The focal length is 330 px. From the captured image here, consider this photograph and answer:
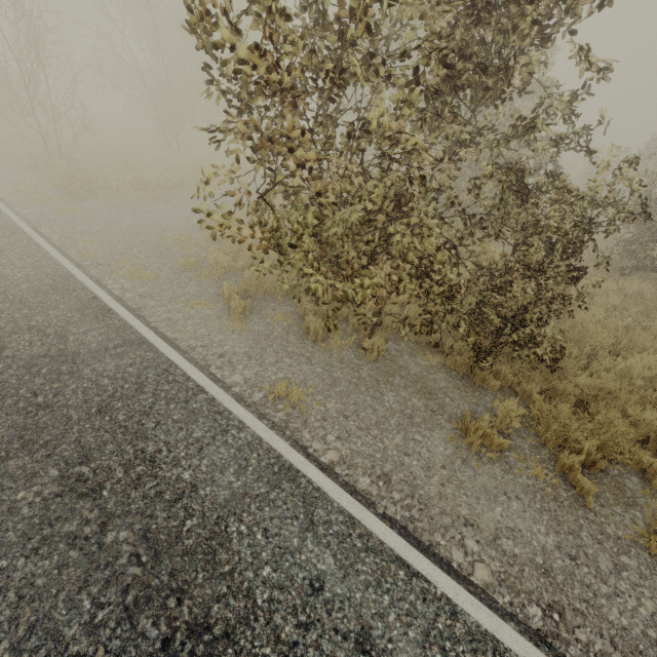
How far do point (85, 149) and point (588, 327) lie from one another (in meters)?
22.5

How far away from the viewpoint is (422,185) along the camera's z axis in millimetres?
3199

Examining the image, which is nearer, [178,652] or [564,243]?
[178,652]

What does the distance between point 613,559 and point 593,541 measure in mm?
209

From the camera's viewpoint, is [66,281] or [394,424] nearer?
[394,424]

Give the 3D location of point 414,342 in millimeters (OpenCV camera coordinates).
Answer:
(1761, 285, 6750)

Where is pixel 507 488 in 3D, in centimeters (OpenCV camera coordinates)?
(231, 206, 423)

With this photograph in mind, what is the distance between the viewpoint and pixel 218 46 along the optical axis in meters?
2.33

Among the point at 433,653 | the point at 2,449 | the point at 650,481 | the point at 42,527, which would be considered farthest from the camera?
the point at 650,481

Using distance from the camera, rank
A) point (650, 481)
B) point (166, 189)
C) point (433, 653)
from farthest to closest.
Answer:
point (166, 189), point (650, 481), point (433, 653)

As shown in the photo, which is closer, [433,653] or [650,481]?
[433,653]

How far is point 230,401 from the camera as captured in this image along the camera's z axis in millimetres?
4684

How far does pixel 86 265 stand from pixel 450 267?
26.1ft

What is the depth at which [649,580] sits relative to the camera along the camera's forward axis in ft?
11.6

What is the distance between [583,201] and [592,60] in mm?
1871

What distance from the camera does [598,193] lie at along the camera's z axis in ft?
14.2

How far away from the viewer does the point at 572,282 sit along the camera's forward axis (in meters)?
4.79

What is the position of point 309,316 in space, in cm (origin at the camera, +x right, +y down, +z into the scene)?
(-37, -23, 642)

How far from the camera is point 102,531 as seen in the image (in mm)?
3131

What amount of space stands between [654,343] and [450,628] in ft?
26.0

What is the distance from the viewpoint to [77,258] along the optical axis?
7.86m

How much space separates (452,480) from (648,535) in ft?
7.58

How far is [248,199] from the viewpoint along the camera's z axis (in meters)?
3.36
